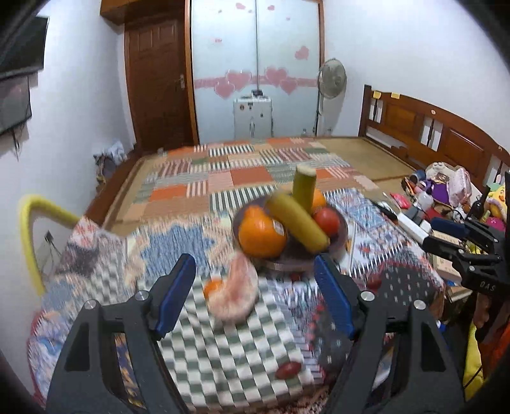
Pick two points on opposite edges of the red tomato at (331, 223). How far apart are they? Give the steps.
True span: about 4.6 cm
Edges: (319, 209), (338, 232)
Span in pixels = sqrt((338 - 319)^2 + (232 - 209)^2) = 30 px
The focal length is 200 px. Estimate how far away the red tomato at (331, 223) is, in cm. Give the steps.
Distance from the camera = focal length * true span / span in pixels = 200 * 4.6 / 30 = 30.7 cm
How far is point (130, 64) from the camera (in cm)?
168.2
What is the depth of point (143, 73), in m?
1.829
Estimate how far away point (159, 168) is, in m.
1.033
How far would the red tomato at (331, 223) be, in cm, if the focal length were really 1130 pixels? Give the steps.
Distance from the camera = focal length * true span / span in pixels = 1130 * 4.6 / 30 = 173.3 cm
